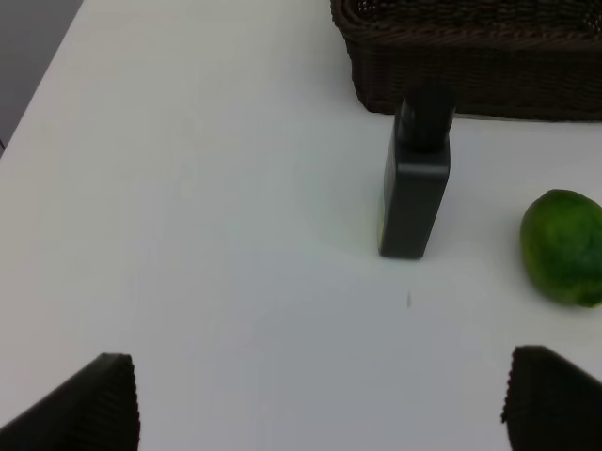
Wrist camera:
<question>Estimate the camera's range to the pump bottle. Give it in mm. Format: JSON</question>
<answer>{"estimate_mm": 357}</answer>
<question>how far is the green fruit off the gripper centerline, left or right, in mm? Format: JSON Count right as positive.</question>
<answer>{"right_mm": 169}</answer>
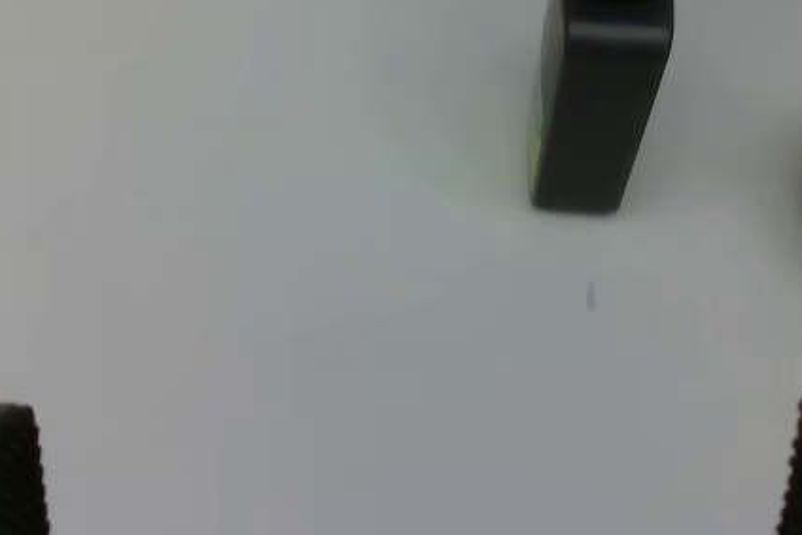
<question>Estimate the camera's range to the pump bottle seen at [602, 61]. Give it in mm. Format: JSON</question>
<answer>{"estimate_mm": 354}</answer>
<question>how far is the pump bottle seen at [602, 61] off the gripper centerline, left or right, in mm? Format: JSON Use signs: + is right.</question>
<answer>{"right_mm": 66}</answer>
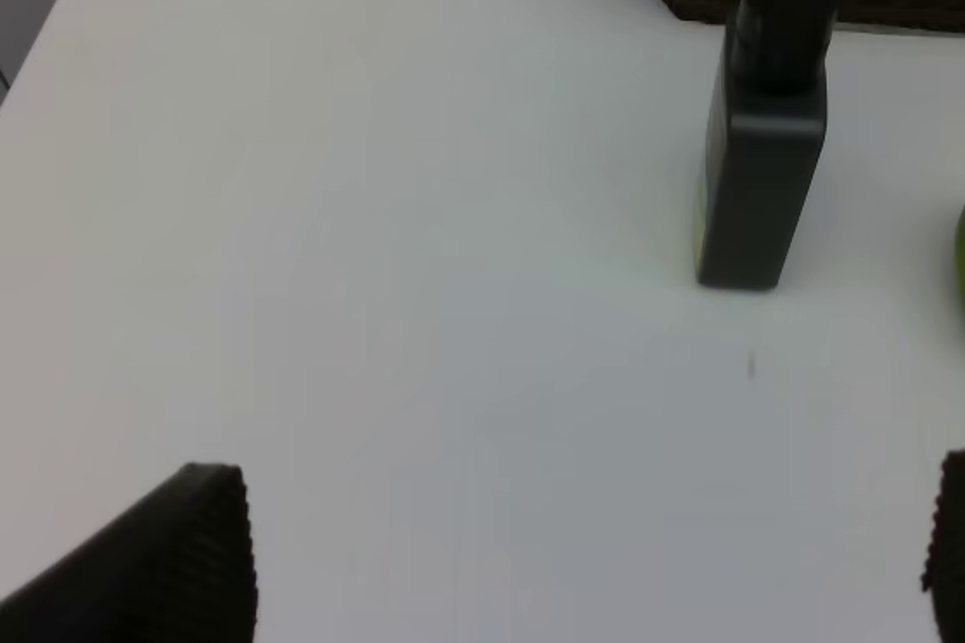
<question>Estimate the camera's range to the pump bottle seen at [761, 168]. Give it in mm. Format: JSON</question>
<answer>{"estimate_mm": 361}</answer>
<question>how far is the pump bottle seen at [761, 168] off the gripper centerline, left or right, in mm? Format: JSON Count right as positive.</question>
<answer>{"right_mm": 67}</answer>
